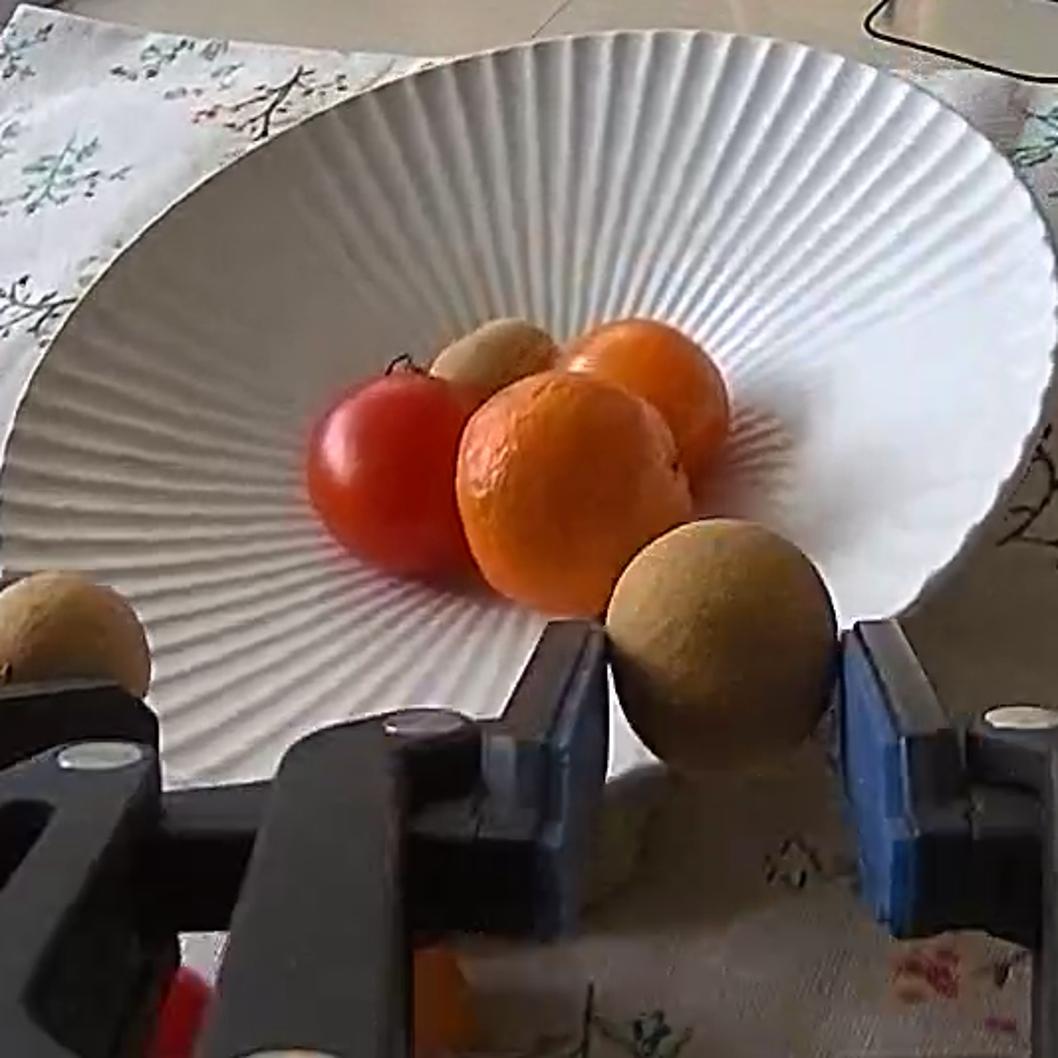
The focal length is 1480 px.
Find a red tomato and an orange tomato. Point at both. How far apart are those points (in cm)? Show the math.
Red tomato: pixel (384, 449), depth ≈ 26.6 cm
Orange tomato: pixel (648, 358), depth ≈ 27.4 cm
Gap in the image plane ≈ 5.1 cm
Depth gap = 27.4 − 26.6 = 0.8 cm
Distance = √(gap in the image plane² + depth gap²) = √(5.1² + 0.8²) = 5.2 cm
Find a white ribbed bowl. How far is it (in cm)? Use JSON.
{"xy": [812, 215], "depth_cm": 31.1}
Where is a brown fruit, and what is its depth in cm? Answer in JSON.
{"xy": [52, 628], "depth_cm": 17.2}
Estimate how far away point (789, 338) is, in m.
0.297
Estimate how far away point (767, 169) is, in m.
0.324
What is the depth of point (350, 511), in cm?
26.5
